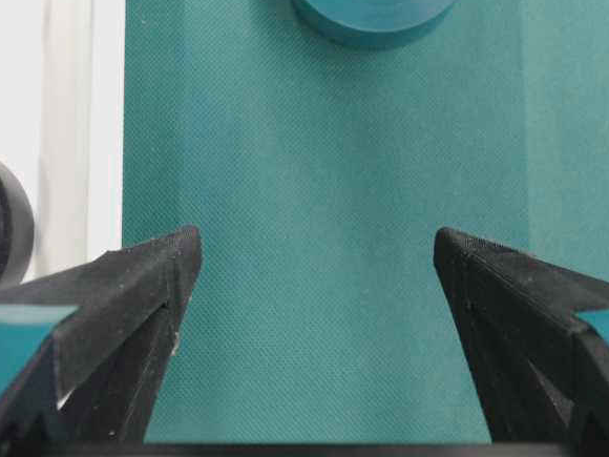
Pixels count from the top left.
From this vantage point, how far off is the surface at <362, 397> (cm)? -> 24 centimetres
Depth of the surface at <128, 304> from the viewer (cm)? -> 12 centimetres
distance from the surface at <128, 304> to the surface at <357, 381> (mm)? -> 131 millimetres
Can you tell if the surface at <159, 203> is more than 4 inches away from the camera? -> yes
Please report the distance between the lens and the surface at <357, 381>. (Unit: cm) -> 24 centimetres
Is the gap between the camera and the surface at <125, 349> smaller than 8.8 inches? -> yes
